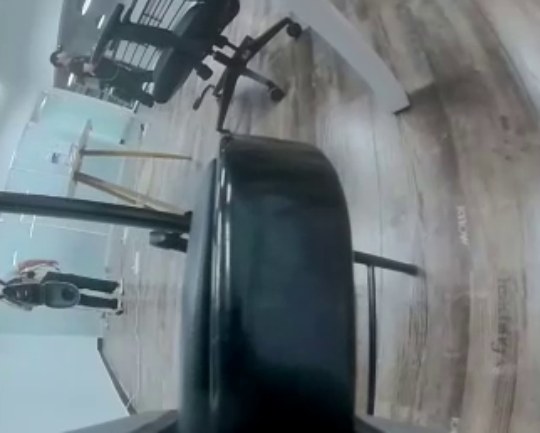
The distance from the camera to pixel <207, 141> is 1.63 m.
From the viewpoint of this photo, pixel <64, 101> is 4.60 m away.
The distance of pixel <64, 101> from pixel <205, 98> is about 5.05 m.
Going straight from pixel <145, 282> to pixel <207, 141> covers 1.34 m.
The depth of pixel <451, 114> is 0.54 m.
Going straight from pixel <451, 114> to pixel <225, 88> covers 1.04 m.
